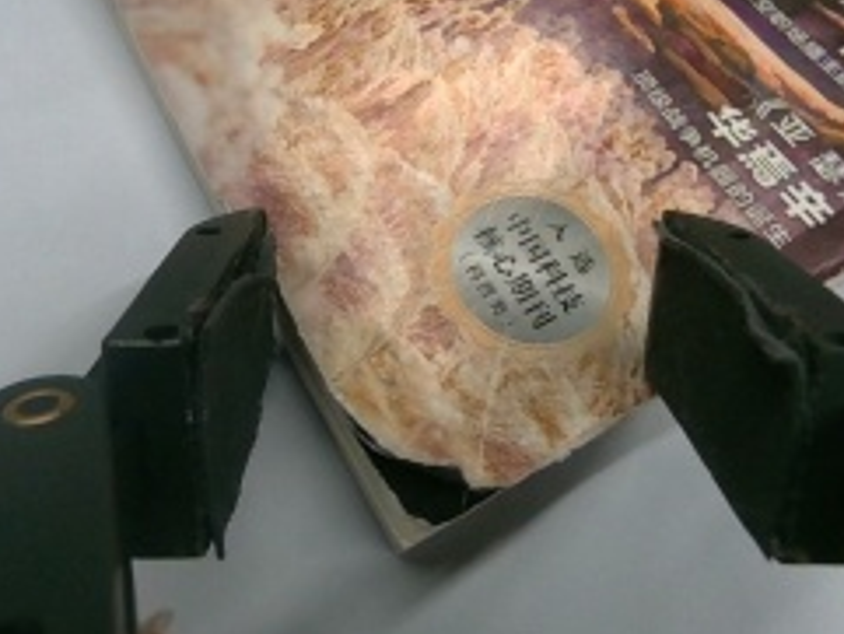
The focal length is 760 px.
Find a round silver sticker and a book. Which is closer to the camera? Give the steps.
Round silver sticker: at (530, 264), depth ≈ 10.0 cm
Book: at (520, 22), depth ≈ 12.6 cm
Depths: 10.0 < 12.6
Answer: round silver sticker
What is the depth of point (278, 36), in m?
0.121
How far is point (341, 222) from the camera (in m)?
0.102
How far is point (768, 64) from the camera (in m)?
0.136
